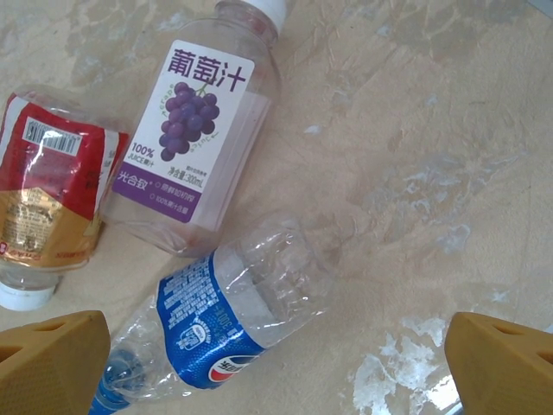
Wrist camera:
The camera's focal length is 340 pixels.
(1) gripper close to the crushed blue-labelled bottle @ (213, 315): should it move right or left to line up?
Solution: left
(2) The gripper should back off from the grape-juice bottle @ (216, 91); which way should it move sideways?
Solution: right
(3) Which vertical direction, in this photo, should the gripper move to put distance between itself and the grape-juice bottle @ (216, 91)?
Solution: down
